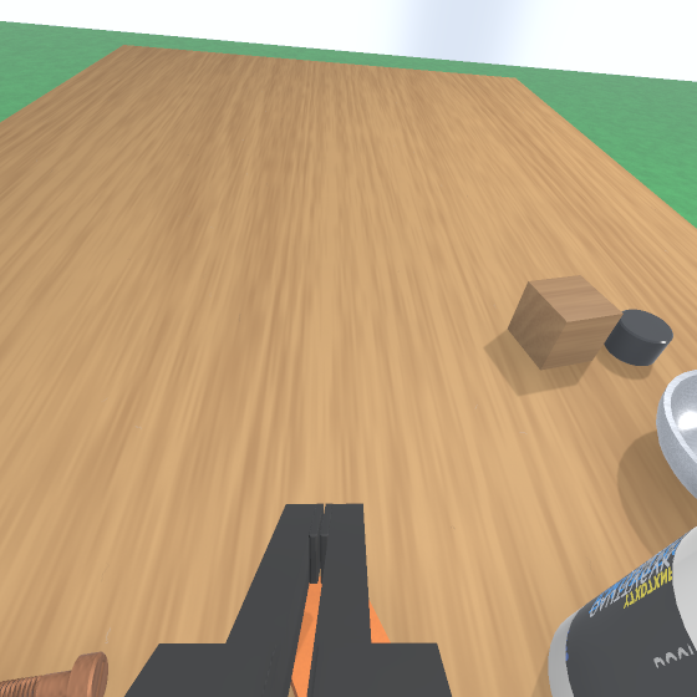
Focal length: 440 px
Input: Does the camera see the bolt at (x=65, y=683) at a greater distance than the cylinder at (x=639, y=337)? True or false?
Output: False
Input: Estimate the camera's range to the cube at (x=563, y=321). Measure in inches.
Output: 9
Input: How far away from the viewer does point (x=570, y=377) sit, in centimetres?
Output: 26
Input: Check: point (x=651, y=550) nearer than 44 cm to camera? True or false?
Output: True
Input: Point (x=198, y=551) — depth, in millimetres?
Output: 174
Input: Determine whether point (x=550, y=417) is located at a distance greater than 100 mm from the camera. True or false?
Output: True
